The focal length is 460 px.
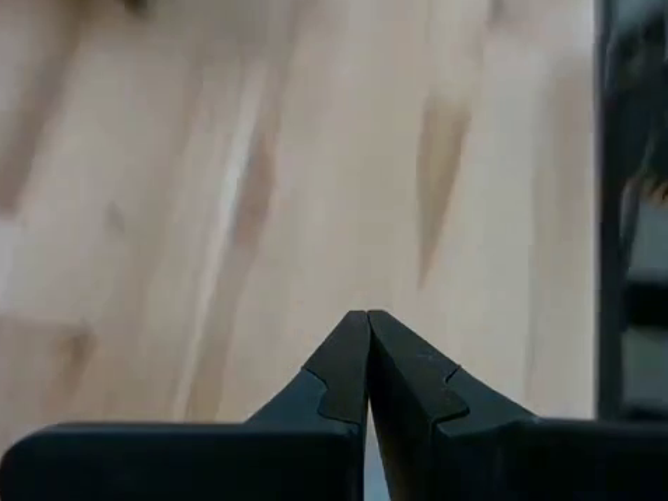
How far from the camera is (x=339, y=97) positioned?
0.828ft

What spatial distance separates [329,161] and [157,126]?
8.7 cm

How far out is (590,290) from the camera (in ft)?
0.924

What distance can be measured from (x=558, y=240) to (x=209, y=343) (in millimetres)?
216

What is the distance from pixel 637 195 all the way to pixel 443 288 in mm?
167

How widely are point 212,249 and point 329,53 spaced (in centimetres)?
13.1

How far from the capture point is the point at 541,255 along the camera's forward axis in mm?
275

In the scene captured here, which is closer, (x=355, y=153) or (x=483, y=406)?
(x=483, y=406)

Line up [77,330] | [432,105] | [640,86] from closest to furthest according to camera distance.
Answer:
[77,330], [432,105], [640,86]

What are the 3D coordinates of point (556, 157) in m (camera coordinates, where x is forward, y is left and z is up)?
(0.296, -0.145, 0.061)

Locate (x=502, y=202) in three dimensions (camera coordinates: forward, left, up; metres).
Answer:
(0.274, -0.101, 0.029)

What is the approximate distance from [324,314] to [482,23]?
0.223 m

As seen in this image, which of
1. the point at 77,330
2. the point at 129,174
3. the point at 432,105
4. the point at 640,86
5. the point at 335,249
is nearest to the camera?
the point at 77,330

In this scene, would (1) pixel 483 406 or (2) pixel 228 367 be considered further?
(2) pixel 228 367

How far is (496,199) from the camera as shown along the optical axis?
272 millimetres

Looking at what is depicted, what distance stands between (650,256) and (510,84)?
0.148 m

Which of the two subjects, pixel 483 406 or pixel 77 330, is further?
pixel 77 330

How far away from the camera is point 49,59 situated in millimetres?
206

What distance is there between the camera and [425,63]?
27.8 cm

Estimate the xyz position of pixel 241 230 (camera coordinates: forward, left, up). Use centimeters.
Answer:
(21.8, 4.5, 1.0)

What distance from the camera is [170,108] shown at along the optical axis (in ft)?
0.722

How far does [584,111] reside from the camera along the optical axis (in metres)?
0.315

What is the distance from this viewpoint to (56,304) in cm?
18.6
